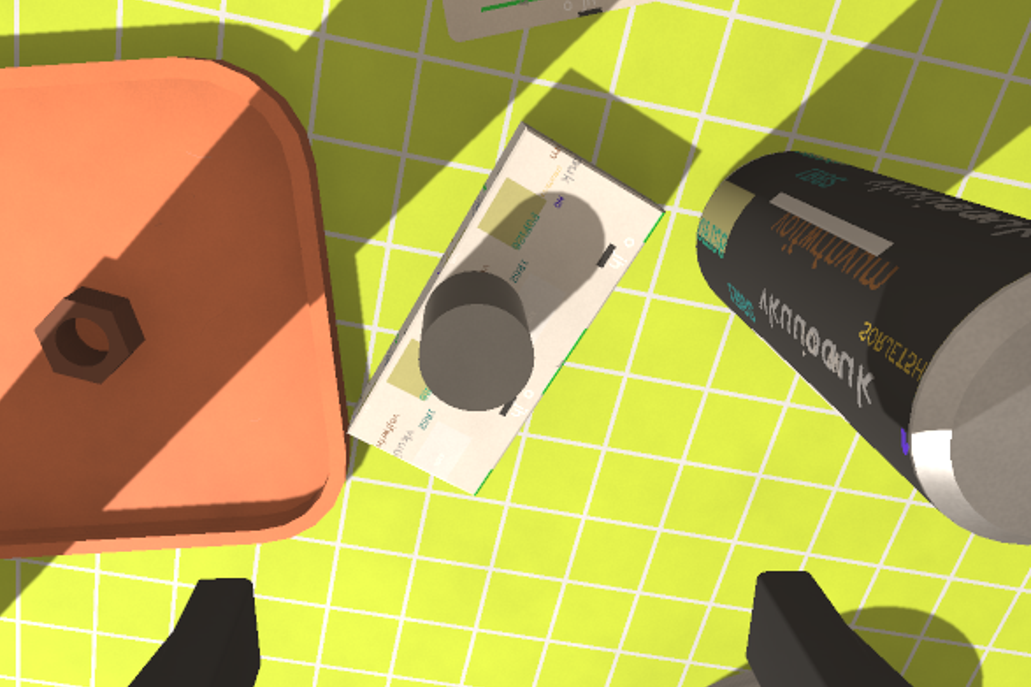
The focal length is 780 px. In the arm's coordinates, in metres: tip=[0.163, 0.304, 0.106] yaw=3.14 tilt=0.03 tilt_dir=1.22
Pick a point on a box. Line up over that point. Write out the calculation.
Box: at (555, 276)
Spot straight below the gripper: (484, 358)
Gap right in the image: about 0.023 m
Gap up in the image: about 0.014 m
Image right, in the arm's axes = (cos(yaw), sin(yaw)) = (cos(3.14), sin(3.14)) = (-1.000, 0.002)
Image up, in the arm's axes = (-sin(yaw), cos(yaw)) = (-0.002, -1.000)
Move = gap right * image right + gap up * image up = 0.023 * (-1.000, 0.002) + 0.014 * (-0.002, -1.000) = (-0.023, -0.014) m
Goal = tip + move = (0.163, 0.304) + (-0.023, -0.014) = (0.140, 0.290) m
Distance to move = sqrt((-0.023)^2 + (-0.014)^2) = 0.027 m
Lined up already (within 0.02 m)? 0.027 >= 0.02, so no
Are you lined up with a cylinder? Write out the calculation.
Cylinder: at (475, 341)
Spot straight below the gripper: (484, 358)
Gap right in the image: about -0.002 m
Gap up in the image: about 0.005 m
Image right, in the arm's axes = (cos(yaw), sin(yaw)) = (cos(3.14), sin(3.14)) = (-1.000, 0.002)
Image up, in the arm's axes = (-sin(yaw), cos(yaw)) = (-0.002, -1.000)
Move = gap right * image right + gap up * image up = -0.002 * (-1.000, 0.002) + 0.005 * (-0.002, -1.000) = (0.002, -0.005) m
Goal = tip + move = (0.163, 0.304) + (0.002, -0.005) = (0.165, 0.299) m
Distance to move = sqrt(0.002^2 + (-0.005)^2) = 0.005 m
Lined up (within 0.02 m)? 0.005 < 0.02, so yes
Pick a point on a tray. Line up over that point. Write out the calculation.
Tray: at (197, 273)
Spot straight below the gripper: (484, 358)
Gap right in the image: about -0.090 m
Gap up in the image: about 0.010 m
Image right, in the arm's axes = (cos(yaw), sin(yaw)) = (cos(3.14), sin(3.14)) = (-1.000, 0.002)
Image up, in the arm's axes = (-sin(yaw), cos(yaw)) = (-0.002, -1.000)
Move = gap right * image right + gap up * image up = -0.090 * (-1.000, 0.002) + 0.010 * (-0.002, -1.000) = (0.090, -0.010) m
Goal = tip + move = (0.163, 0.304) + (0.090, -0.010) = (0.253, 0.294) m
Distance to move = sqrt(0.090^2 + (-0.010)^2) = 0.091 m
Lined up already (within 0.02 m)? 0.091 >= 0.02, so no
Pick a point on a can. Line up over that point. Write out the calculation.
Can: at (891, 320)
Spot straight below the gripper: (484, 358)
Gap right in the image: about 0.071 m
Gap up in the image: about 0.032 m
Image right, in the arm's axes = (cos(yaw), sin(yaw)) = (cos(3.14), sin(3.14)) = (-1.000, 0.002)
Image up, in the arm's axes = (-sin(yaw), cos(yaw)) = (-0.002, -1.000)
Move = gap right * image right + gap up * image up = 0.071 * (-1.000, 0.002) + 0.032 * (-0.002, -1.000) = (-0.071, -0.032) m
Goal = tip + move = (0.163, 0.304) + (-0.071, -0.032) = (0.092, 0.272) m
Distance to move = sqrt((-0.071)^2 + (-0.032)^2) = 0.078 m
Lined up already (within 0.02 m)? 0.078 >= 0.02, so no
